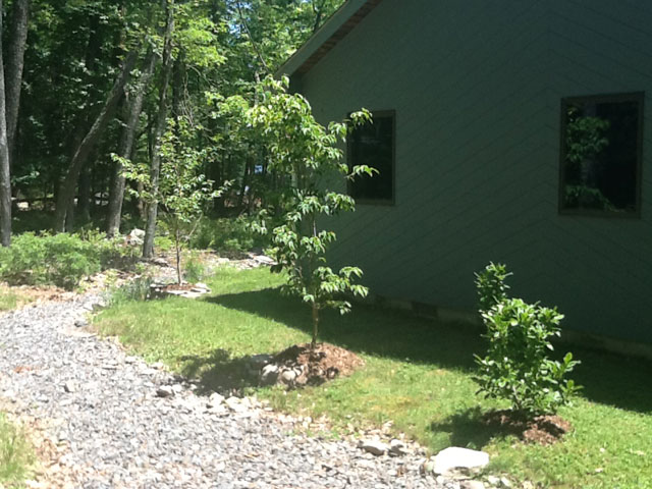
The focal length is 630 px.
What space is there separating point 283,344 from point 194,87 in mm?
17174

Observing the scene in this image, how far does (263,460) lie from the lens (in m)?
4.78

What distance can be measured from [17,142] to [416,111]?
17105mm

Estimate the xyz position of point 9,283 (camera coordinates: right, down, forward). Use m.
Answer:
(-5.92, 0.73, 11.75)

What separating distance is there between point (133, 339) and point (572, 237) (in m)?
5.63

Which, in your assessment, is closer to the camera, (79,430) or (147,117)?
(79,430)

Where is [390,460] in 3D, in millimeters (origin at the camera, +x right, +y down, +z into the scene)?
(493, 1648, 4781)

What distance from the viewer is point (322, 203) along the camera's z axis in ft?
22.1

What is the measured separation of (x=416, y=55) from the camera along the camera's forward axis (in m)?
8.88

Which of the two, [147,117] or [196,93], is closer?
[196,93]

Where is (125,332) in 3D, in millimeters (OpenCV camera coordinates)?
(-2747, 1209, 8617)

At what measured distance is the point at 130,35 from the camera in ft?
50.4

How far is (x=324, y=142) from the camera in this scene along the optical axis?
6.54 m

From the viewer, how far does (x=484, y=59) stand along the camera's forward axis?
8.08 m

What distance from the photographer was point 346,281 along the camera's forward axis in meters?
6.57

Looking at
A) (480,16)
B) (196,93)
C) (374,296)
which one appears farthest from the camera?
(196,93)

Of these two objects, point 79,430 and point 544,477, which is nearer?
point 544,477

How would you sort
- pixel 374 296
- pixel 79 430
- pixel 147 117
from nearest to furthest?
pixel 79 430 < pixel 374 296 < pixel 147 117

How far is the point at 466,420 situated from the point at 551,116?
398 centimetres

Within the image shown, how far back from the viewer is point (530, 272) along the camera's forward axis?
7664 mm

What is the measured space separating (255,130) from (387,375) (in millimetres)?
3010

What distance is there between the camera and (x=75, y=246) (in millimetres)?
11984

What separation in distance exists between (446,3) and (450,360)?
15.6ft
